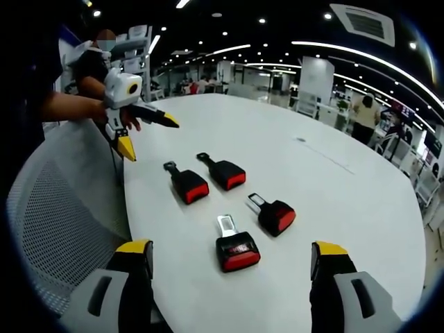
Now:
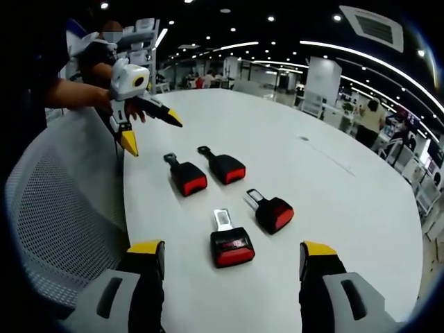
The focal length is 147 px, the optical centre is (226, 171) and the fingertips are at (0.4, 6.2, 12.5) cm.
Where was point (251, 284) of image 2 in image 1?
[257, 286]
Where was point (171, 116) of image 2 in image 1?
[167, 119]
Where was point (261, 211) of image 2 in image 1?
[264, 214]
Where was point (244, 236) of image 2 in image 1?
[249, 241]
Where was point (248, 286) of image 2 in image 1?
[256, 289]
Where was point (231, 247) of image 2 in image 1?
[237, 252]
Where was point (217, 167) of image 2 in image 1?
[218, 173]
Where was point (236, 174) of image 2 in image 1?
[236, 179]
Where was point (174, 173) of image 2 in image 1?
[175, 182]
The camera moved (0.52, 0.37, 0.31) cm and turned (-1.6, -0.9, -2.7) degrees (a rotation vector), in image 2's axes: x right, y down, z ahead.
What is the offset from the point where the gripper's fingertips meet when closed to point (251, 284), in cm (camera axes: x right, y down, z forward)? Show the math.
Same point in image 1: (257, 286)
Lens distortion: too large to triangulate
Depth ≈ 14.5 cm
Right of the camera ≈ 3.1 cm
Down from the camera ≈ 14.2 cm
From the fingertips = (right, down, depth) - fingertips = (3.1, 14.2, 14.5) - (0.4, 6.2, 12.5) = (2.7, 8.0, 2.0) cm
Between the fingers? no
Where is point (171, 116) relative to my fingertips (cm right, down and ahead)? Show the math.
Same point in image 1: (167, 119)
Lens distortion: small
With the camera's turn undone = (167, 119) rotated by (1.6, 0.9, 2.7) degrees = (172, 112)
Parallax in y = 112 - 116 = -4 px, too small to triangulate
Depth ≈ 26.5 cm
Right of the camera ≈ -11.0 cm
Down from the camera ≈ -10.9 cm
From the fingertips = (right, down, depth) - fingertips = (-11.0, -10.9, 26.5) - (0.4, 6.2, 12.5) = (-11.4, -17.1, 14.0) cm
Between the fingers? no
